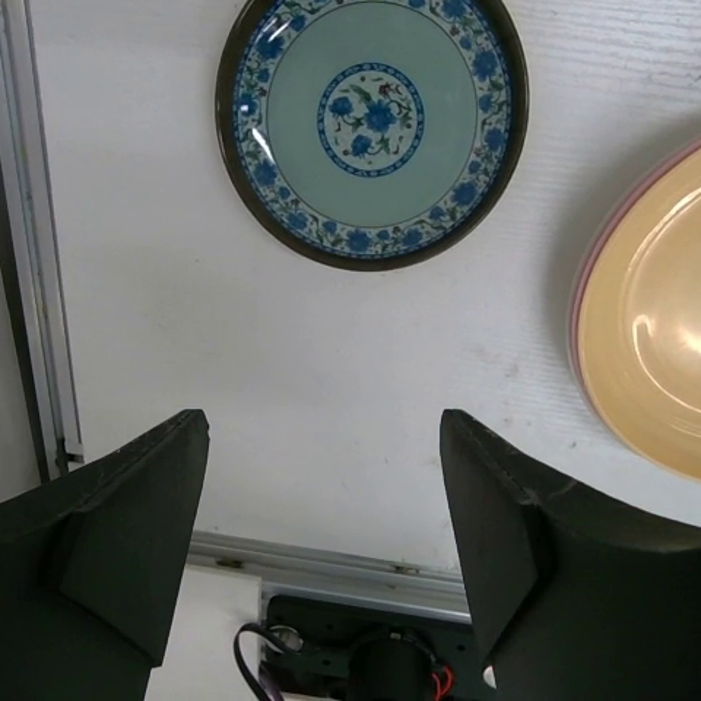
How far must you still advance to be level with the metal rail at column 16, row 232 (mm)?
about 206 mm

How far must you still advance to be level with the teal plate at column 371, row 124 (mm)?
about 190 mm

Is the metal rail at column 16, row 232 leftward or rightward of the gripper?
left

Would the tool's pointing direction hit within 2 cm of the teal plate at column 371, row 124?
no

